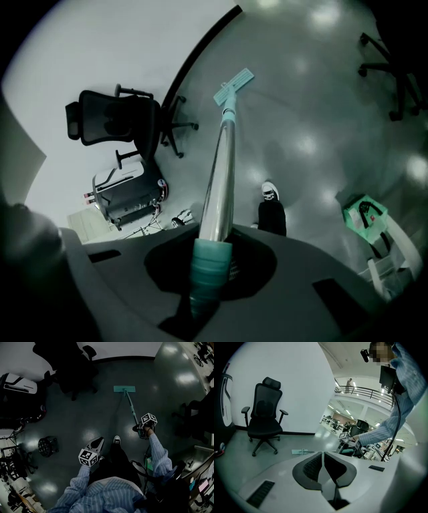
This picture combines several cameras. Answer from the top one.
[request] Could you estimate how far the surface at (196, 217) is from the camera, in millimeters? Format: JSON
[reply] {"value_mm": 1335}
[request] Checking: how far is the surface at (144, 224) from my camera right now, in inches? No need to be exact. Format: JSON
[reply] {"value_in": 85}
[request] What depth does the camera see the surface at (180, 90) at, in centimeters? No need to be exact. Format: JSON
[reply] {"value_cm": 101}
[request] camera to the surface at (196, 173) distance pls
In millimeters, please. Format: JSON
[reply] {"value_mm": 1130}
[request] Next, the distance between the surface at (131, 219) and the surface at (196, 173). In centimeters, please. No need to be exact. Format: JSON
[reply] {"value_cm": 193}
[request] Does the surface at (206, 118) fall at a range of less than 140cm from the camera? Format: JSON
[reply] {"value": true}
